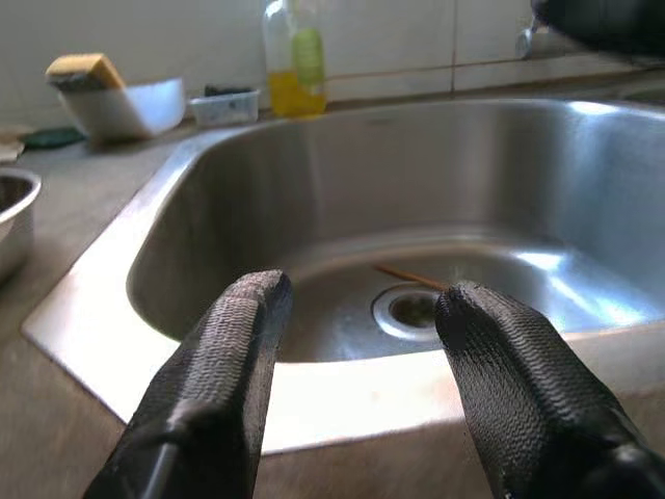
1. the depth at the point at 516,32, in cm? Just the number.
55.3
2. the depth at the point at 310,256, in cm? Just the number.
53.9
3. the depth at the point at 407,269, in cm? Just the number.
54.5
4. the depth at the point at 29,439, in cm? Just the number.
10.9
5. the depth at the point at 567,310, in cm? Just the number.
45.0
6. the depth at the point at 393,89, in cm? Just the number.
56.4
